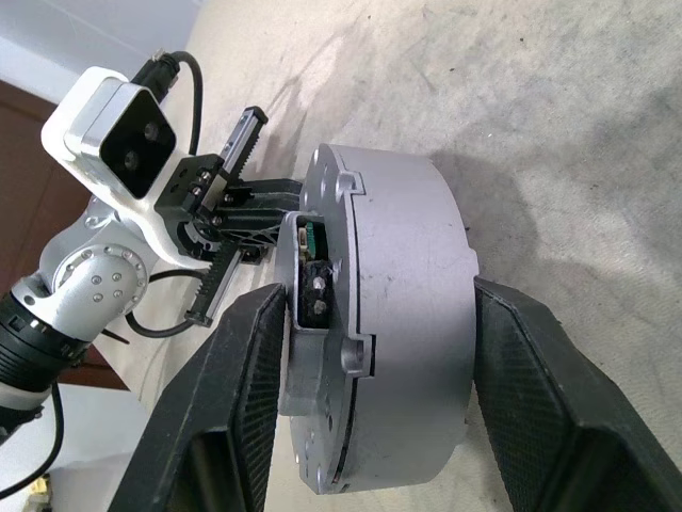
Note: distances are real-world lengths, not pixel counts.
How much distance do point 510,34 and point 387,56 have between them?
0.241 ft

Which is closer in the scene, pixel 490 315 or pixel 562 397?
pixel 562 397

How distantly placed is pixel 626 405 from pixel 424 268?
0.137ft

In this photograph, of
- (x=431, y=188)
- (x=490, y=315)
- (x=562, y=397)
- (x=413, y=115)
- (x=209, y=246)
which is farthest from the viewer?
(x=209, y=246)

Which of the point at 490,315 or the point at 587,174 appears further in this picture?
the point at 587,174

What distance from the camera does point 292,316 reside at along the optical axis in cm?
10.1

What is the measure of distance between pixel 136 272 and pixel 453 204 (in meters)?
0.232

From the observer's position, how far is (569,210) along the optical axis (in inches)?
4.46

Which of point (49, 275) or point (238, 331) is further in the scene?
point (49, 275)

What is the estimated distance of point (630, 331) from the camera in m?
0.096

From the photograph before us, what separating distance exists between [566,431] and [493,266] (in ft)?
0.235

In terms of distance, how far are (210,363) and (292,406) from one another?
46 millimetres

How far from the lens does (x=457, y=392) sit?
0.282 feet

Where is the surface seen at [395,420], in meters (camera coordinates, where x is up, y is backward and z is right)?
(-0.034, -0.086, 0.012)

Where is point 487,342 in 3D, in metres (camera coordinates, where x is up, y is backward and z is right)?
(-0.017, -0.084, 0.030)

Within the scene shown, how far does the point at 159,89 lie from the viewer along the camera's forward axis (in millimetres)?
227

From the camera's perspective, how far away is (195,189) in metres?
0.217

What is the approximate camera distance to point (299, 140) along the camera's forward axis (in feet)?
0.835

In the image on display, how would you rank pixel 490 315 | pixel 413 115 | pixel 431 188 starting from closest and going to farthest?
1. pixel 490 315
2. pixel 431 188
3. pixel 413 115

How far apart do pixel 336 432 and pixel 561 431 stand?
4.3 cm

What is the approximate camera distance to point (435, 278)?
0.088 meters

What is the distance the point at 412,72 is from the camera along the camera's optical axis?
0.187 m

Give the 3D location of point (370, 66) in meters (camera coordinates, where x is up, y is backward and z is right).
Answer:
(0.099, -0.218, 0.018)
